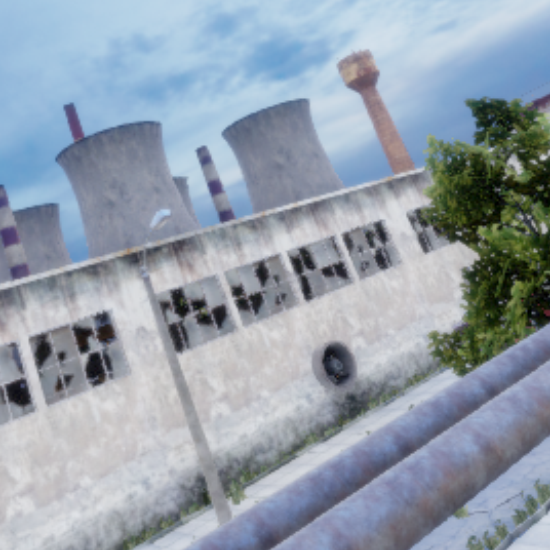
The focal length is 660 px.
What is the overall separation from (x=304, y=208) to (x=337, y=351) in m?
7.07

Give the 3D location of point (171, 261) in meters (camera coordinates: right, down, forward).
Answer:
(-4.67, -0.63, 29.11)

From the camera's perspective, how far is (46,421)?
24168 millimetres

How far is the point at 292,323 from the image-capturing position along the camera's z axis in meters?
32.8

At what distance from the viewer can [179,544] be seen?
80.1 feet

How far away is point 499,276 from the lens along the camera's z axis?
14125 mm

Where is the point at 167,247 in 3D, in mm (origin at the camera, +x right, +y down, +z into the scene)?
(-4864, -1248, 29120)

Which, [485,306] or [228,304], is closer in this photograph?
[485,306]

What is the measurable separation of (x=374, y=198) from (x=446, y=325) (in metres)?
7.64

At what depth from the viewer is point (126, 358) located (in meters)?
26.9

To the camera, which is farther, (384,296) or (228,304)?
(384,296)

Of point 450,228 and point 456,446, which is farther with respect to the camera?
point 450,228

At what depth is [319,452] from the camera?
3012 centimetres

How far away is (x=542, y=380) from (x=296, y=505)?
11.2ft

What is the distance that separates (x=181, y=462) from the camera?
90.3 ft

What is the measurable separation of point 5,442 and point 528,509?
15611 mm

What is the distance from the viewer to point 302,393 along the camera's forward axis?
106 feet

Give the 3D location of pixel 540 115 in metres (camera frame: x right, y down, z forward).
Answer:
(4.98, -3.21, 13.81)

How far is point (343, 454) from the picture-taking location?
27.2 ft

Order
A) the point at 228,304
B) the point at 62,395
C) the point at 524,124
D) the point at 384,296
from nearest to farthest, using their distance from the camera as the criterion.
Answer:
1. the point at 524,124
2. the point at 228,304
3. the point at 384,296
4. the point at 62,395

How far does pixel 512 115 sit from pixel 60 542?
1982cm

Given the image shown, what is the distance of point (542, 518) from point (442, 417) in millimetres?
11586

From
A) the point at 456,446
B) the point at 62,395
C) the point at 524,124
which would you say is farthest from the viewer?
the point at 62,395
